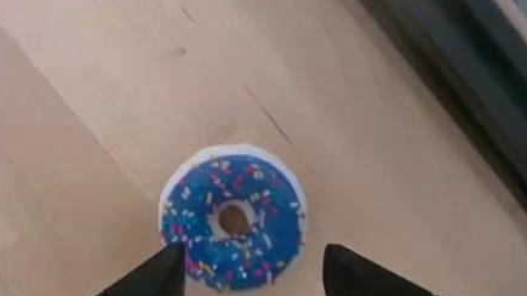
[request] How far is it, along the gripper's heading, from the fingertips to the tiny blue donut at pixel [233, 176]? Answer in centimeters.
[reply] 2.6 centimeters ahead.
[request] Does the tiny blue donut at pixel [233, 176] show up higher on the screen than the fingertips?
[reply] Yes.
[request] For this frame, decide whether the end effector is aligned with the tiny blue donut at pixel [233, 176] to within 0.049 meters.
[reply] yes
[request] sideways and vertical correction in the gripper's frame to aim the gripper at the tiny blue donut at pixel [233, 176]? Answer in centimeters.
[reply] The gripper should go 0.6 centimeters to the left and 2.0 centimeters up.
